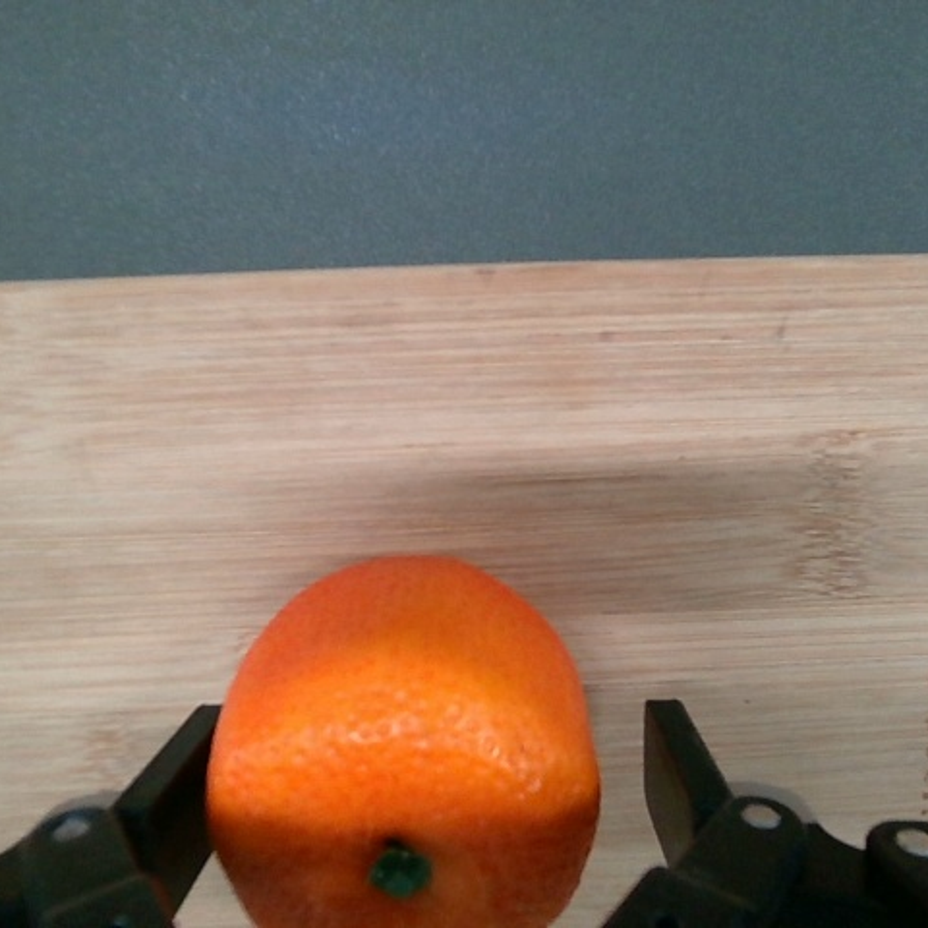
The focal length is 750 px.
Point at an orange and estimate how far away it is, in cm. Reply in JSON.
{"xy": [401, 778], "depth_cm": 10.5}
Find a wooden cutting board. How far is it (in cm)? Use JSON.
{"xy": [780, 484], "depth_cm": 15.6}
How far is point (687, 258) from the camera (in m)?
0.156
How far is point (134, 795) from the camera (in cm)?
11.7
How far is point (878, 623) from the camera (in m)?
0.163
